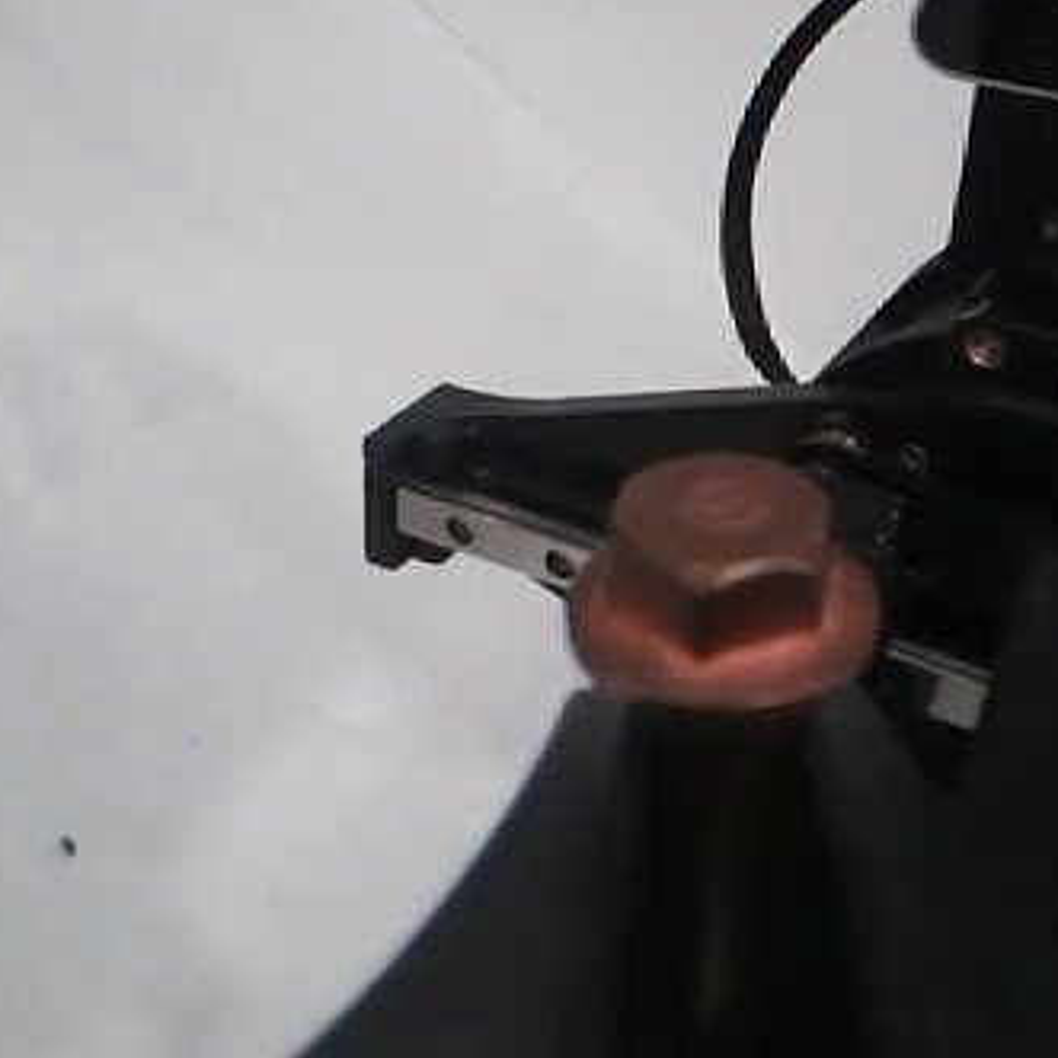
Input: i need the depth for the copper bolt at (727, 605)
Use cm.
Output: approximately 8.9 centimeters
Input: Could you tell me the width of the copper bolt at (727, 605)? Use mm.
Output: approximately 18 millimeters
